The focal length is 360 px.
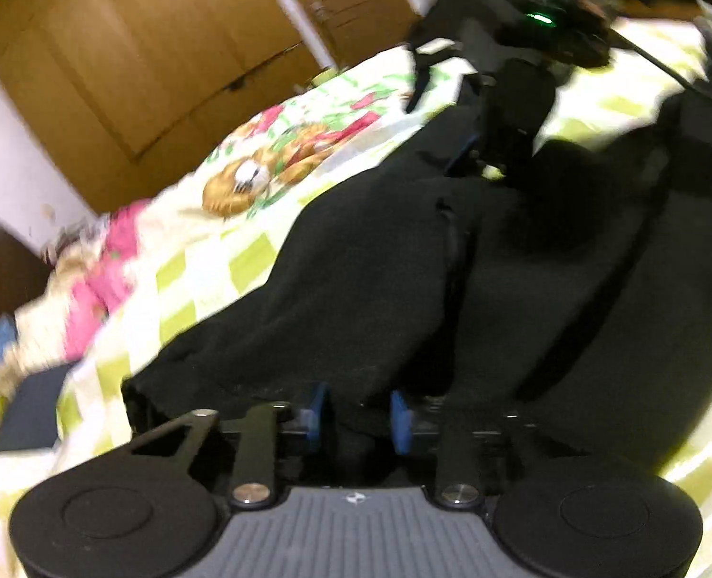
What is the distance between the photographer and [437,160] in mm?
290

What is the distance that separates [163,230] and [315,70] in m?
1.72

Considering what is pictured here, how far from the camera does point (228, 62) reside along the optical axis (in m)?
1.64

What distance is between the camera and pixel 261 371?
0.18 m

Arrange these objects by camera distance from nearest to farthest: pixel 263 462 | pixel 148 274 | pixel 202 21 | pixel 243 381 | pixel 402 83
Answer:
pixel 263 462 → pixel 243 381 → pixel 148 274 → pixel 402 83 → pixel 202 21

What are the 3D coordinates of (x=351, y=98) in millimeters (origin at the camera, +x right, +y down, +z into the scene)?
(-9, -453, 752)

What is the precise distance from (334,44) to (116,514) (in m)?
2.89

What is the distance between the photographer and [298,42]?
5.680ft

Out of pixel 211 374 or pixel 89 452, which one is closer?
pixel 211 374

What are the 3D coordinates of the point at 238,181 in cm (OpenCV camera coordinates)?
(-21.2, -19.7, 59.5)

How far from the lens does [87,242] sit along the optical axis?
92.4cm

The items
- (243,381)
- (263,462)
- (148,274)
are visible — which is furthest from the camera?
(148,274)

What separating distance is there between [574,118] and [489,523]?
0.38 metres

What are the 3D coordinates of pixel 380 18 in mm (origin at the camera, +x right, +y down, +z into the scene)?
(202, -2161, 2201)

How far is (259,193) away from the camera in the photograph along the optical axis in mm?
563

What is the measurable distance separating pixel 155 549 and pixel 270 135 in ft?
2.92

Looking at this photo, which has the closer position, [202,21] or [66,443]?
[66,443]

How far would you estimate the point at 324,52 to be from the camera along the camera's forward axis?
222.6cm

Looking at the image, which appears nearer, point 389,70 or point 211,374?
point 211,374

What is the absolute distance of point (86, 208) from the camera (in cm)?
166.0

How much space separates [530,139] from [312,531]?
9.78 inches

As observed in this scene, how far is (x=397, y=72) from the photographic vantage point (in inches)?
28.67

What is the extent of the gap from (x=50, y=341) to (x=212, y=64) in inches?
70.72
